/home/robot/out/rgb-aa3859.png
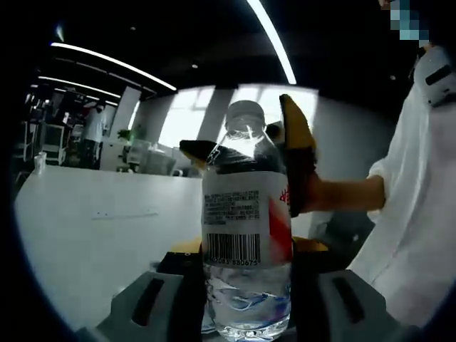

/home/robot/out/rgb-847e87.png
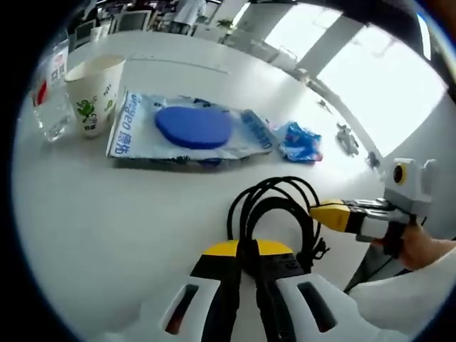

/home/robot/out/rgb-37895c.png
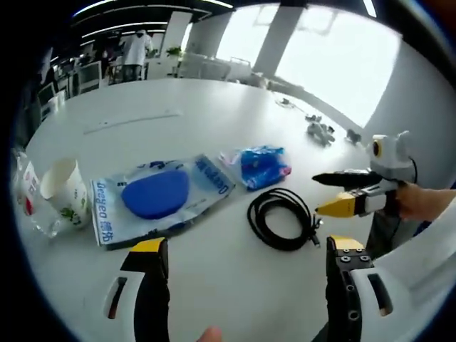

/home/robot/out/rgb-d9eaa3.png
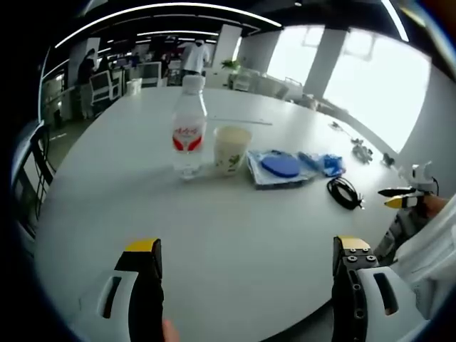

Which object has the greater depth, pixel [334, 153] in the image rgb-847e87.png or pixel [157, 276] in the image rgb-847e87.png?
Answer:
Pixel [334, 153] in the image rgb-847e87.png
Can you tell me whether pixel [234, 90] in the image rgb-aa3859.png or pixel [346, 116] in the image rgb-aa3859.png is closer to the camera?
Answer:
Pixel [346, 116] in the image rgb-aa3859.png
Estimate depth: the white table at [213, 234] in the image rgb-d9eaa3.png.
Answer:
0.20 meters
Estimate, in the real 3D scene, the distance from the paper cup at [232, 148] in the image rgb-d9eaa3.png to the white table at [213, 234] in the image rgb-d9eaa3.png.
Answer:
0.14 meters
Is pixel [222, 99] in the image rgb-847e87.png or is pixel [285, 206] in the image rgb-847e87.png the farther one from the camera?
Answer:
Pixel [222, 99] in the image rgb-847e87.png
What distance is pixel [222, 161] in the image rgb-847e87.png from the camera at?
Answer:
0.17 meters
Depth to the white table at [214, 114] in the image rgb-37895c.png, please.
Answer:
0.46 meters
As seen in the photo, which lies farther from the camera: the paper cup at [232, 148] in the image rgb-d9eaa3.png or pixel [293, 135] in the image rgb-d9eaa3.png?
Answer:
Pixel [293, 135] in the image rgb-d9eaa3.png
